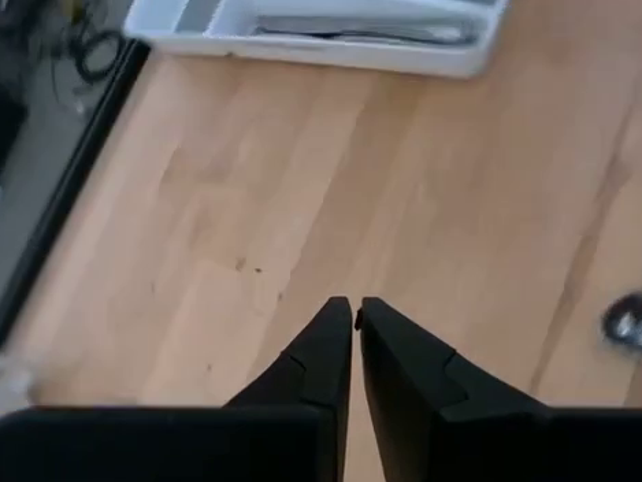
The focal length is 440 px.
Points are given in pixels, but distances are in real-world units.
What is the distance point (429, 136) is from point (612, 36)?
0.140 m

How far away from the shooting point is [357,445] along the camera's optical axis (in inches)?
11.91

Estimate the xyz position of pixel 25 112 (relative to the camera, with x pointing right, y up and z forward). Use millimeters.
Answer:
(-1498, 648, 2212)

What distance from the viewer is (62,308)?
1.517 feet

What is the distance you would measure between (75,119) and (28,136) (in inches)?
13.52

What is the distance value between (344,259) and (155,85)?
1.053 ft

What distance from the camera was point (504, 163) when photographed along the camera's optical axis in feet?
1.037

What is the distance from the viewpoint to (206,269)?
1.307 feet

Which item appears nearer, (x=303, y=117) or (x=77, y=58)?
(x=303, y=117)

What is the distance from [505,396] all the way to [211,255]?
36.2 cm

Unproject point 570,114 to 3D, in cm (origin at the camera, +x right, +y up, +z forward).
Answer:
(17.2, 8.8, 30.7)

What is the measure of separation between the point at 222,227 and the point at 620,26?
34.2 centimetres

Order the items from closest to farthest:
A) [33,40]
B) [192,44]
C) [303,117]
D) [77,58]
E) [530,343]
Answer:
[530,343]
[303,117]
[192,44]
[77,58]
[33,40]

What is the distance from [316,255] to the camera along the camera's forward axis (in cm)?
35.7

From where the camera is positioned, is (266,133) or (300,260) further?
(266,133)

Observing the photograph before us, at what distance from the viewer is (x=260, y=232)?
0.386 m

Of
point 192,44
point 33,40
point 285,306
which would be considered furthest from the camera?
point 33,40

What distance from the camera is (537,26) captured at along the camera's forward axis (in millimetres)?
335

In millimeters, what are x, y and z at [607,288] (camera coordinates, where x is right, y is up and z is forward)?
(174, -29, 269)

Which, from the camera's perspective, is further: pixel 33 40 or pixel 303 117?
pixel 33 40

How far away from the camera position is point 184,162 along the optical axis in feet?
1.470

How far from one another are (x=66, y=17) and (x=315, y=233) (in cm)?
263.6

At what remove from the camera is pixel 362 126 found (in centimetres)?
37.3
